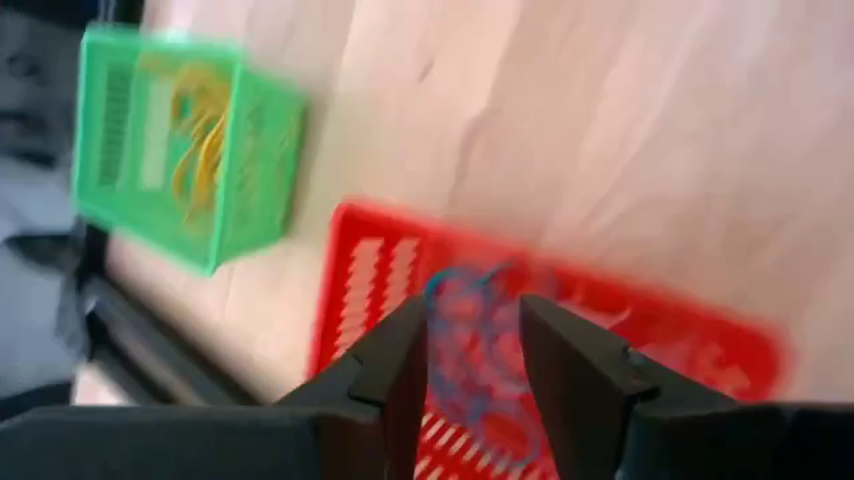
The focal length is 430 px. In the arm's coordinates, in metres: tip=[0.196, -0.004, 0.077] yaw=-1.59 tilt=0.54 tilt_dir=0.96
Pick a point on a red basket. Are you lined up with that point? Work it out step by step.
Red basket: at (587, 292)
Spot straight below the gripper: (546, 277)
Offset right in the image ≈ 0.024 m
Offset up in the image ≈ 0.003 m
Image right, in the arm's axes = (cos(yaw), sin(yaw)) = (cos(-1.59), sin(-1.59)) = (-0.019, -1.000)
Image up, in the arm's axes = (-sin(yaw), cos(yaw)) = (1.000, -0.019)
Move = offset right × image right + offset up × image up = 0.024 × (-0.019, -1.000) + 0.003 × (1.000, -0.019) = (0.003, -0.024) m
New position = tip + move = (0.196, -0.004) + (0.003, -0.024) = (0.199, -0.028) m
Distance to move = √(0.003² + (-0.024)²) = 0.024 m
Lined up (within 0.02 m)? 0.024 ≥ 0.02, so no
